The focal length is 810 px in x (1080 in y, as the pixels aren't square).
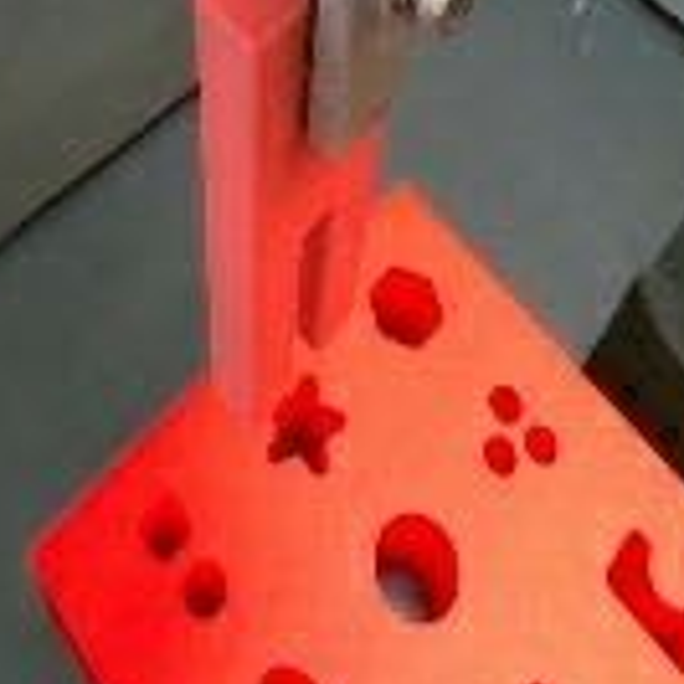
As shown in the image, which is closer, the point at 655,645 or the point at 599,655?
the point at 599,655

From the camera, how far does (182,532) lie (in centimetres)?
34.6

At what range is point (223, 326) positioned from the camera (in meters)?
0.182

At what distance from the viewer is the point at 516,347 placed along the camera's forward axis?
0.392 metres

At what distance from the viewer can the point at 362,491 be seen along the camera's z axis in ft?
1.158

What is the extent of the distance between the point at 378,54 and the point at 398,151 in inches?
14.71

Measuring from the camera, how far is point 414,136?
1.632 ft

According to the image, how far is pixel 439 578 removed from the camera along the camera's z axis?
0.363 meters

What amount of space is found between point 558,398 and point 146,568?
19.3 cm

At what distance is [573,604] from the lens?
34.9cm

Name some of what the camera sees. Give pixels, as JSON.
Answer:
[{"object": "wide flat red block", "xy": [388, 594]}]

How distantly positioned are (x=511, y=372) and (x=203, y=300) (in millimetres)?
161

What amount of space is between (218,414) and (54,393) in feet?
0.333

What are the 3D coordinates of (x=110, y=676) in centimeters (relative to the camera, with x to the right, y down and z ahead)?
(-8.8, 9.5, 30.8)

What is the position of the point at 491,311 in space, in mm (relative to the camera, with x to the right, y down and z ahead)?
(71, -12, 398)

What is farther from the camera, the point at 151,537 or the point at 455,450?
the point at 455,450

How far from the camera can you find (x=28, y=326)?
41.1 centimetres

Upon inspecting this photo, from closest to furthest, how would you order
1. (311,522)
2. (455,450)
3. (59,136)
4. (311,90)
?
(311,90)
(311,522)
(455,450)
(59,136)
